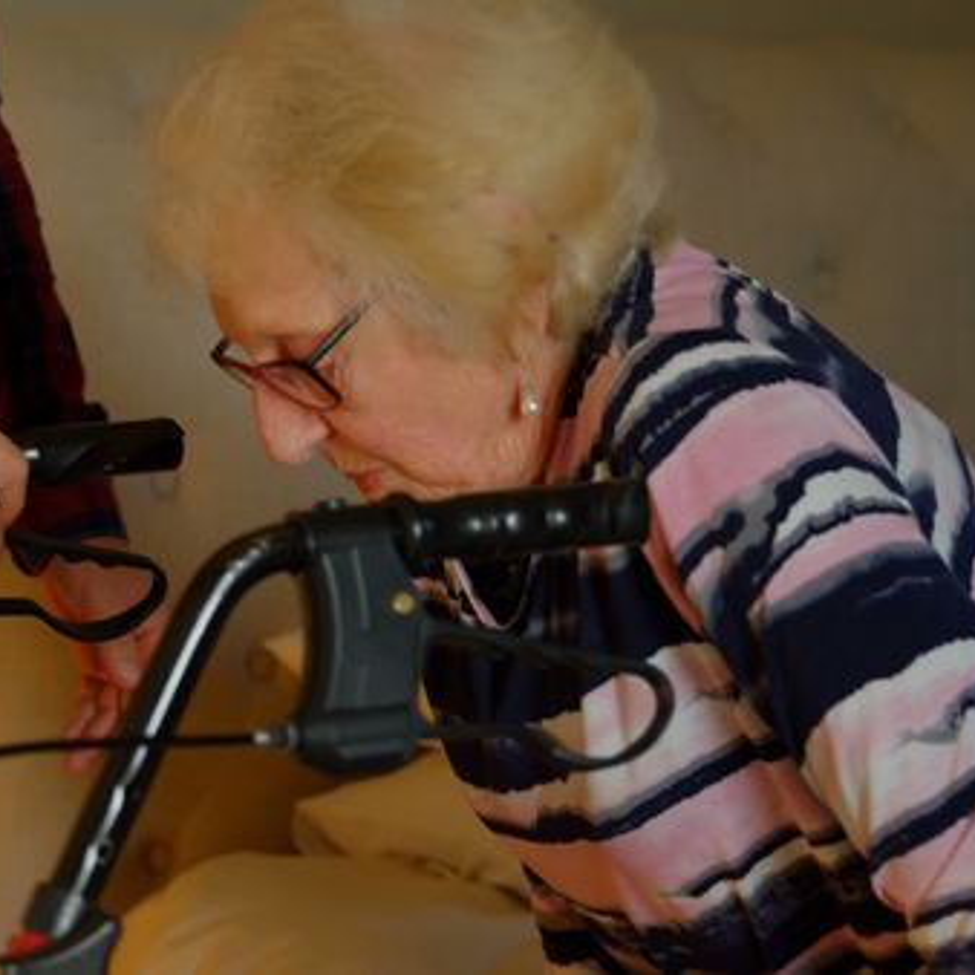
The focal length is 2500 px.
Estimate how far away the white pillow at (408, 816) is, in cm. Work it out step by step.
Edges: (289, 825), (524, 879)
Actual size ≈ 21.2 cm
Size in pixels = sqrt((524 - 289)^2 + (879 - 825)^2) = 241 px
Depth = focal length * actual size / size in pixels = 2500 * 21.2 / 241 = 219.9 cm
